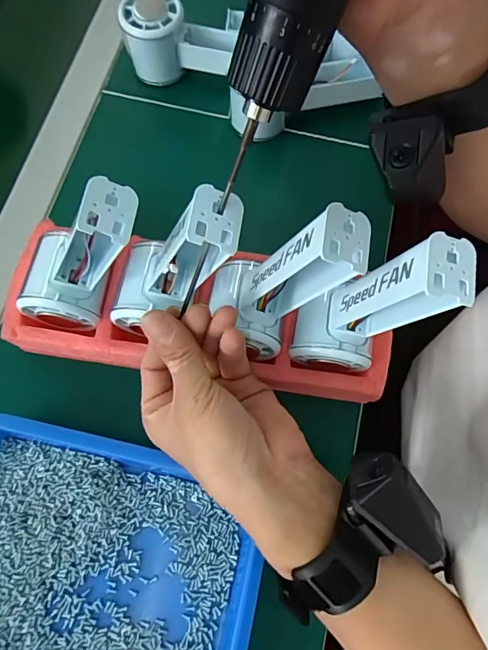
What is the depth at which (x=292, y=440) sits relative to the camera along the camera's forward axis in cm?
25.6

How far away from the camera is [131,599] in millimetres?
293

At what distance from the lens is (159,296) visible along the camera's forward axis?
0.948 feet

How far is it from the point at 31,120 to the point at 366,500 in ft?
3.766

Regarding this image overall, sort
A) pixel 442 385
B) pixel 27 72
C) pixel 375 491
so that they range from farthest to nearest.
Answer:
pixel 27 72 → pixel 442 385 → pixel 375 491

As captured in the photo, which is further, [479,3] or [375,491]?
[375,491]

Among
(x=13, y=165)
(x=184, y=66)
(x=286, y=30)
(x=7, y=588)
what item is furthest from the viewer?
(x=13, y=165)

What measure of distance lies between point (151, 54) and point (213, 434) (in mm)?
369

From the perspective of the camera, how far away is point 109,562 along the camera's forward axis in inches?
11.74

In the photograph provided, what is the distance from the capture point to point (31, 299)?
0.291 metres

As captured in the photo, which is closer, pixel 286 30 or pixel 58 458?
pixel 286 30

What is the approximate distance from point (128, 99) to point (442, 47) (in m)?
0.330

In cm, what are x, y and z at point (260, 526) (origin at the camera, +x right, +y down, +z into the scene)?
(0.9, 10.8, 23.3)

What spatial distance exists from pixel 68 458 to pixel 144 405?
0.082m

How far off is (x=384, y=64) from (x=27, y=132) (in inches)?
42.92

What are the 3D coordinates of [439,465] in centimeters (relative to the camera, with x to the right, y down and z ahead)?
(14.6, 10.5, 32.4)

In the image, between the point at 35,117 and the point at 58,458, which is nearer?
the point at 58,458

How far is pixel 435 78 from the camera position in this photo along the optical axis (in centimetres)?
20.4

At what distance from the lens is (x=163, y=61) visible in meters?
0.414

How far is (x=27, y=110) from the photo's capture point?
1022mm

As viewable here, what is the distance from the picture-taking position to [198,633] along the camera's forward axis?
0.288 m

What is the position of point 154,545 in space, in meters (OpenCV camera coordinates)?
(-0.062, 0.154, 0.303)

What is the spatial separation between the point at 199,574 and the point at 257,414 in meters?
0.129
